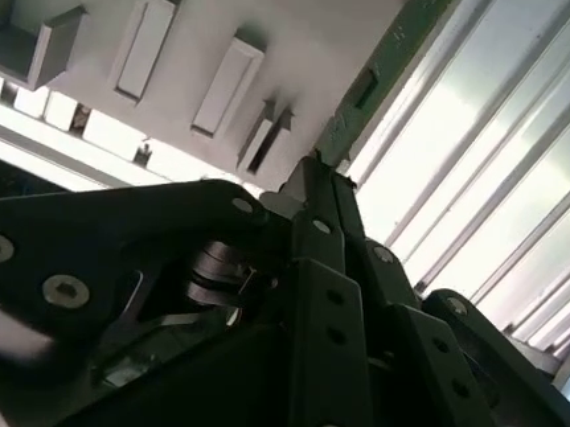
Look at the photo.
pixel (464, 278) range from camera: 35.0 cm
more remote of pixel (8, 160) and pixel (232, 204): pixel (8, 160)
closer one (pixel (558, 183), pixel (471, 313)): pixel (471, 313)
